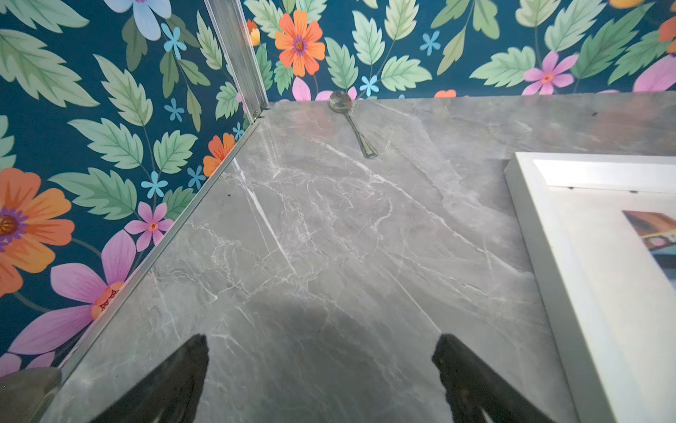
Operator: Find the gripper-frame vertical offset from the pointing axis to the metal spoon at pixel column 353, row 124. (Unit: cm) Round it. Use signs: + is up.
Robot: 4
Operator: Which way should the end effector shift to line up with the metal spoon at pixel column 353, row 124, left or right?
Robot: right
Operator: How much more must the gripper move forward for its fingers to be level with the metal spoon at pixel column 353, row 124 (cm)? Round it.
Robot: 32
